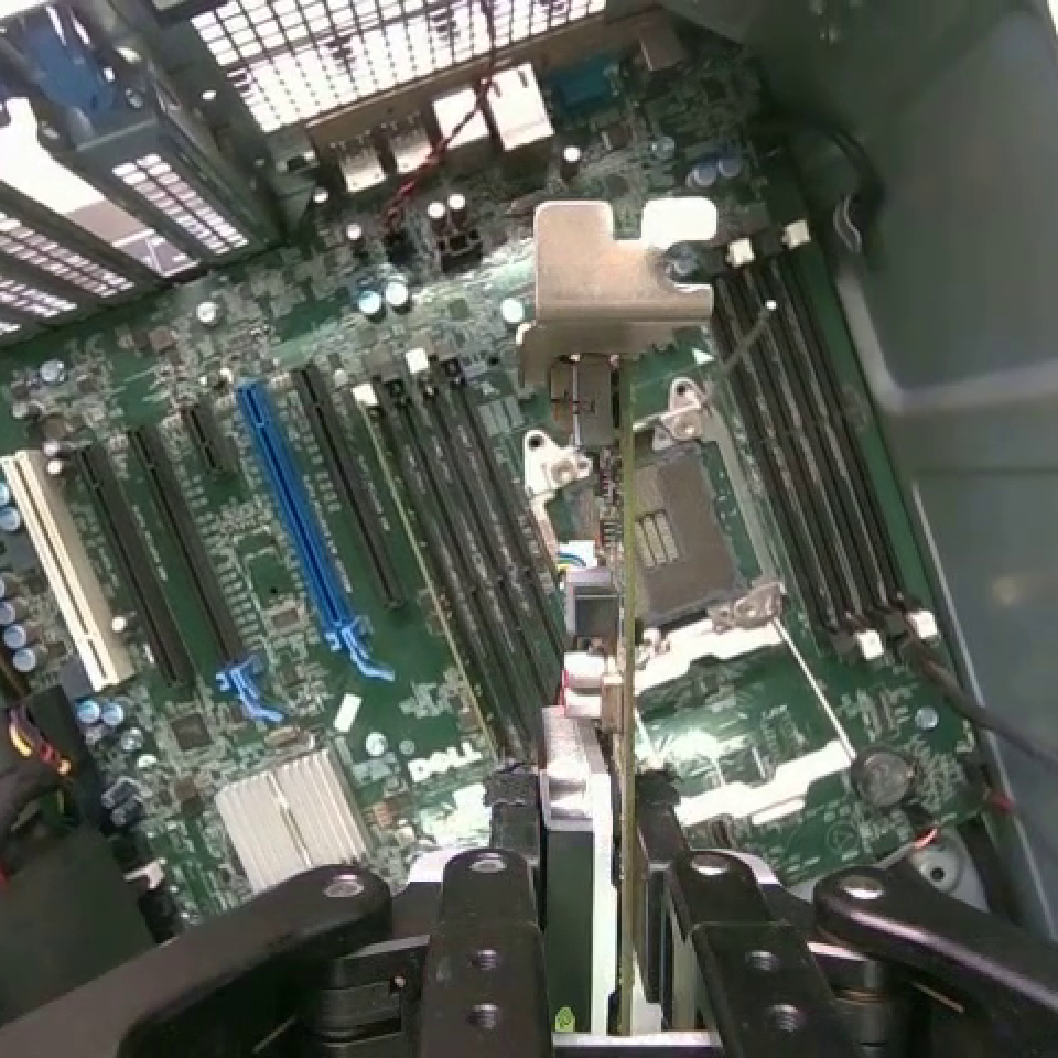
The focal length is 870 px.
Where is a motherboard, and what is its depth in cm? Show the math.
Position in the image: (292, 523)
Endpoints: (76, 715), (869, 407)
Apparent size = sqrt((869 - 76)^2 + (715 - 407)^2) = 851 px
True size ≈ 30.6 cm
Depth = focal length * true size / apparent size = 870 * 30.6 / 851 = 31.3 cm
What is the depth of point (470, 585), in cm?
30.9
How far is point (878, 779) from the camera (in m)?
0.320
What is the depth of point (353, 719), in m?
0.315
